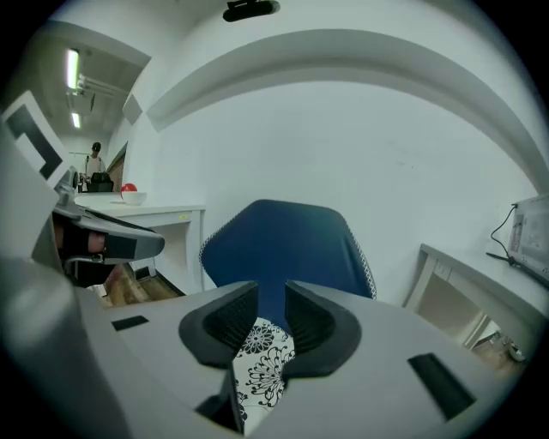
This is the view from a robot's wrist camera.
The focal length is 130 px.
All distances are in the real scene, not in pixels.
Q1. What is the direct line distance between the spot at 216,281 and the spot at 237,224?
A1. around 19.7 centimetres

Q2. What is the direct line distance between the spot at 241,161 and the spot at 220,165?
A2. around 11.3 centimetres

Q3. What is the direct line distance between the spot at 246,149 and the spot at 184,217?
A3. around 38.5 centimetres

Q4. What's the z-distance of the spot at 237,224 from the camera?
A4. around 35.5 centimetres

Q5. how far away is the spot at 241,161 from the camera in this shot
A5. around 49.4 centimetres

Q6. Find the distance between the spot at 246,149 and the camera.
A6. around 48.2 centimetres

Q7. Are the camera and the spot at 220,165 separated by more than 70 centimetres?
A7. no

